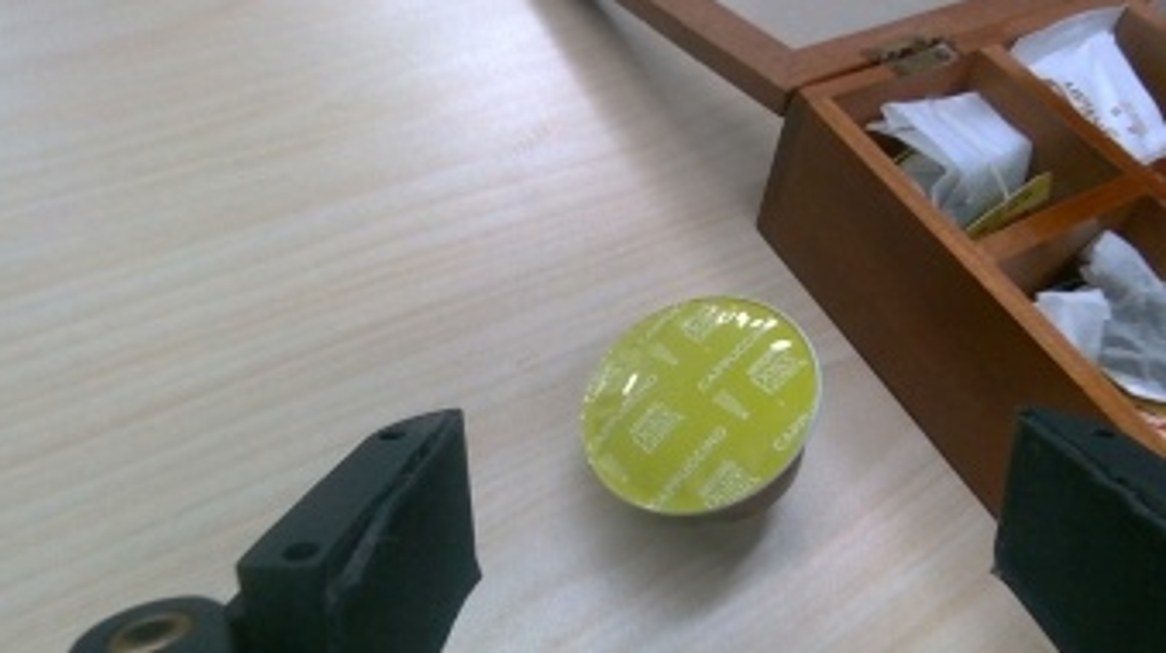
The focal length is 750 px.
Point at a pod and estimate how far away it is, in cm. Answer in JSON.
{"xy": [703, 407], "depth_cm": 16.1}
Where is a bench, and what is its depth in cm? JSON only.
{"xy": [194, 252], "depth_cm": 20.7}
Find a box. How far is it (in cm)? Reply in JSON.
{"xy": [895, 317], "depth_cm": 19.3}
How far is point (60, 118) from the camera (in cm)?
22.7
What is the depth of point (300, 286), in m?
0.205
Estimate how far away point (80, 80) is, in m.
0.236
